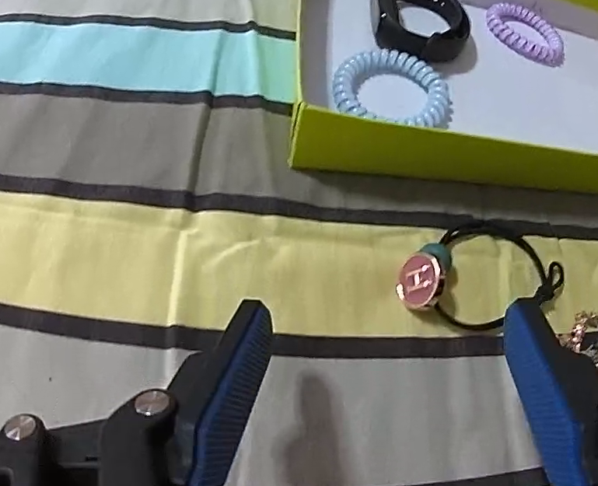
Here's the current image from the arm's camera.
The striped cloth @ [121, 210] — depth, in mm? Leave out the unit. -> 168
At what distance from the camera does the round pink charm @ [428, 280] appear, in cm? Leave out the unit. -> 15.7
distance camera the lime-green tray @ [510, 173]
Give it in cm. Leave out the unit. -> 18.4
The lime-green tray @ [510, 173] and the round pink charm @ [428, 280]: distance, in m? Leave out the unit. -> 0.066
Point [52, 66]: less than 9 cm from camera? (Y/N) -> N
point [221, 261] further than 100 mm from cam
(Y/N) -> Y
